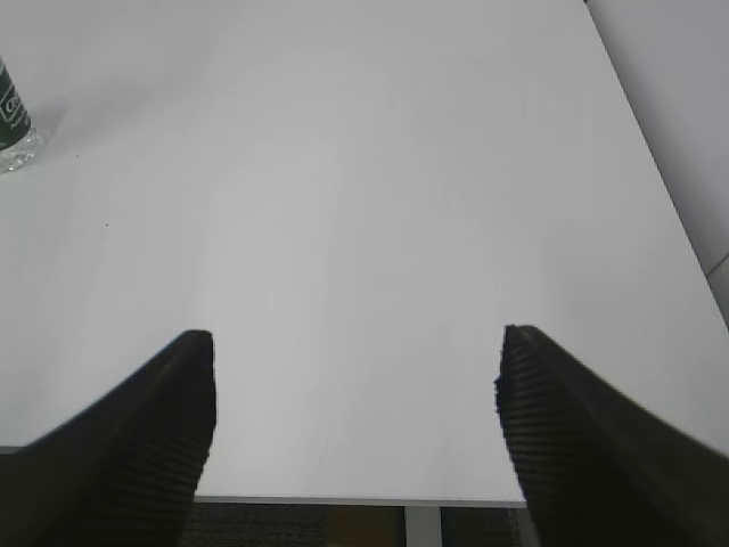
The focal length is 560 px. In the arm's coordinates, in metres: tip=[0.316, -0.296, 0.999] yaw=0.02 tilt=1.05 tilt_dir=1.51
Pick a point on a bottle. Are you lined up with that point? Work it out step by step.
Bottle: at (10, 124)
Going straight down, the gripper lands at: (298, 543)
Gap right in the picture ≈ -0.227 m
Gap up in the picture ≈ 0.277 m
Picture right, in the arm's axes = (cos(yaw), sin(yaw)) = (cos(0.02), sin(0.02)) = (1.000, 0.020)
Picture up, in the arm's axes = (-sin(yaw), cos(yaw)) = (-0.020, 1.000)
Move = gap right × picture right + gap up × picture up = -0.227 × (1.000, 0.020) + 0.277 × (-0.020, 1.000) = (-0.233, 0.272) m
New position = tip + move = (0.316, -0.296) + (-0.233, 0.272) = (0.083, -0.024) m
Distance to move = √((-0.233)² + 0.272²) = 0.358 m
Lined up (within 0.02 m)? 0.358 ≥ 0.02, so no
